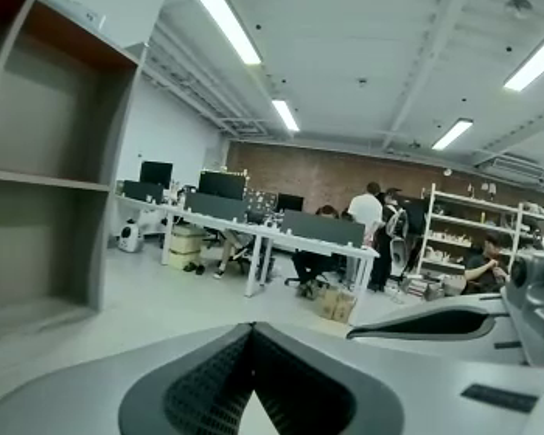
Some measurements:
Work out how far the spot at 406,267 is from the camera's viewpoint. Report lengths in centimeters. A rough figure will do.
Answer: 448 cm
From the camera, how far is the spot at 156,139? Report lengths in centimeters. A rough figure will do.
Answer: 363 cm
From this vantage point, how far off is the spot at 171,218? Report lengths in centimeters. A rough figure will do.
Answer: 282 cm
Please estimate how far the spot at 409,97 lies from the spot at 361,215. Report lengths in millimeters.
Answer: 1751 mm
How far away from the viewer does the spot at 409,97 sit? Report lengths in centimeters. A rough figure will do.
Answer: 264 cm
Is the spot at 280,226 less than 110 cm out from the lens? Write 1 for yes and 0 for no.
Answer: 0
